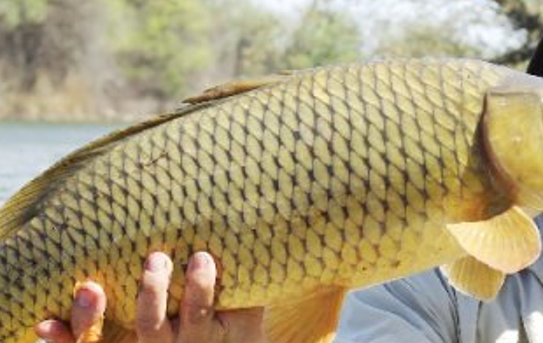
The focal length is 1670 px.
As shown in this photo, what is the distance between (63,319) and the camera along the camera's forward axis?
2.27 m

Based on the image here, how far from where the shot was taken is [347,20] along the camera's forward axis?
10566 millimetres

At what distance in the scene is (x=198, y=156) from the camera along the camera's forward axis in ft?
7.25

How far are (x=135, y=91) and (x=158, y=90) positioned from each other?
1.00 metres

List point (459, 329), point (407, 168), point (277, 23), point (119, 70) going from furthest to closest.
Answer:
point (119, 70)
point (277, 23)
point (459, 329)
point (407, 168)

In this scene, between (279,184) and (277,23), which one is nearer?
(279,184)

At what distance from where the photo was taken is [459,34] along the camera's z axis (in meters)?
10.0

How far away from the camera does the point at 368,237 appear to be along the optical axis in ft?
7.14

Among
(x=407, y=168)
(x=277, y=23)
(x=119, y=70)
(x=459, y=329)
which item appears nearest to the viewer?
(x=407, y=168)

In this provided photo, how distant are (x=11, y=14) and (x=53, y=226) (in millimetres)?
45222

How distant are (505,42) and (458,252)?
7.94 meters

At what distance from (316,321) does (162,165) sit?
0.98 ft

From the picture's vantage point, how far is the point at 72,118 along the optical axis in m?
46.8

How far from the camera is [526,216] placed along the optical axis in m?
2.19

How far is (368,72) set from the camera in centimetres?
223

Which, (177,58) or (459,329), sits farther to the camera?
(177,58)

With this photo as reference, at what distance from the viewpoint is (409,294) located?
9.72 ft

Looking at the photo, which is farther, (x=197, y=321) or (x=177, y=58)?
(x=177, y=58)

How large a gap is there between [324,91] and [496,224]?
0.94 feet

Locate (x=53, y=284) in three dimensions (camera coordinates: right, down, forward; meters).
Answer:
(-0.30, 0.15, 2.27)

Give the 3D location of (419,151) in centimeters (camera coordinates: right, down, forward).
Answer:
(19, -3, 217)

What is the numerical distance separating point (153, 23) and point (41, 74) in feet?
13.1

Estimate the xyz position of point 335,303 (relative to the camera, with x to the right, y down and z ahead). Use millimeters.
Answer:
(87, 180, 2265)
